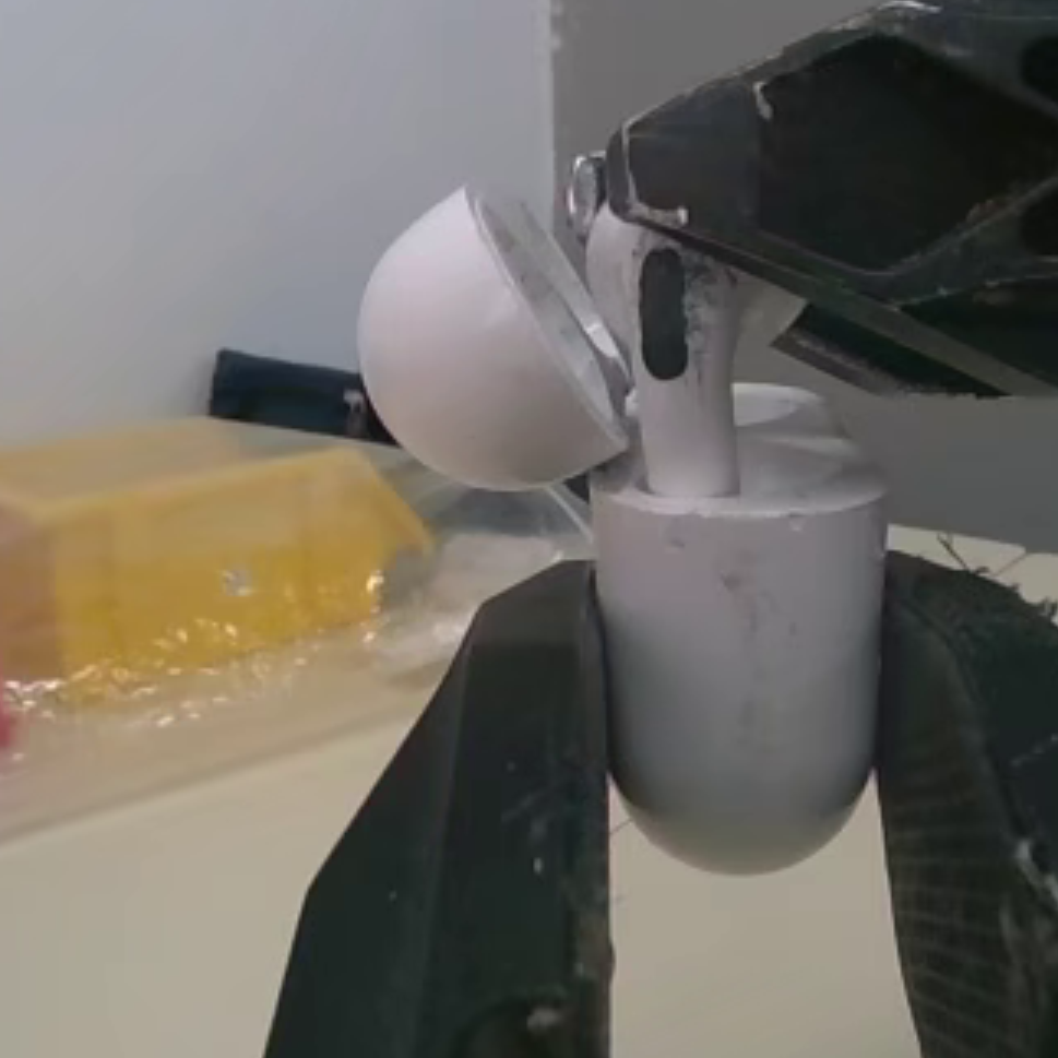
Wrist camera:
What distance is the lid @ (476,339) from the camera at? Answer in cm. Around 8 centimeters.
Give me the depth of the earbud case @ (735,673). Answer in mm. It's roughly 81 millimeters from the lens.
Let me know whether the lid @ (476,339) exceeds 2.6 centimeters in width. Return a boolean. False
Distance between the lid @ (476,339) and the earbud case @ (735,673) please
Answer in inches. Around 1 inch, point to point.
